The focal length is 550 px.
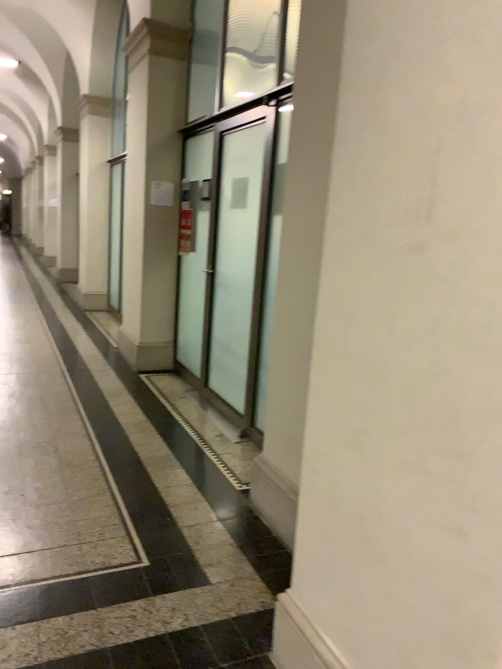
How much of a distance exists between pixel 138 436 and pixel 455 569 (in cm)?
267

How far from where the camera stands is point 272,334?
3418 mm

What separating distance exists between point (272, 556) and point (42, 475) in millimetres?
1335

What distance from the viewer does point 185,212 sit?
4.99 metres

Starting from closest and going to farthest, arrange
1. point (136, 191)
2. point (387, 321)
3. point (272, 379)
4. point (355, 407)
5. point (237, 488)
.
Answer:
point (387, 321), point (355, 407), point (237, 488), point (272, 379), point (136, 191)

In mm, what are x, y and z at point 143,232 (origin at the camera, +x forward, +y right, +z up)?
(4926, -943, 840)

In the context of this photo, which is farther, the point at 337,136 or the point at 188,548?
the point at 188,548

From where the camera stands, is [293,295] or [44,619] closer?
[44,619]

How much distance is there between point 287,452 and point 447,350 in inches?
63.1

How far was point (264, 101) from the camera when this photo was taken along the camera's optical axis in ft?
10.8

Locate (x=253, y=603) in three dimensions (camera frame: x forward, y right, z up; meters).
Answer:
(2.04, 0.01, -1.02)

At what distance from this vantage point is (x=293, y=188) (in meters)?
2.50

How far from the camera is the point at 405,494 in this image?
1264 millimetres

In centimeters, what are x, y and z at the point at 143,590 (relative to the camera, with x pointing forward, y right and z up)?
(208, -40, -99)

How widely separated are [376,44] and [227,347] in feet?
10.1

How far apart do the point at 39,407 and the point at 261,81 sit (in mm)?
2828

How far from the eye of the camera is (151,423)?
3.78 meters

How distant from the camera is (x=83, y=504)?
265cm

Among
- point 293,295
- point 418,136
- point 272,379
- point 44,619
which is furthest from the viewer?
point 272,379

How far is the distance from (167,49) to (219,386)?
3002mm

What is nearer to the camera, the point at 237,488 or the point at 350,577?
the point at 350,577

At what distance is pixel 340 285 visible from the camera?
5.02ft

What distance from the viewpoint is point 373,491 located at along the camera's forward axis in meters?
1.38
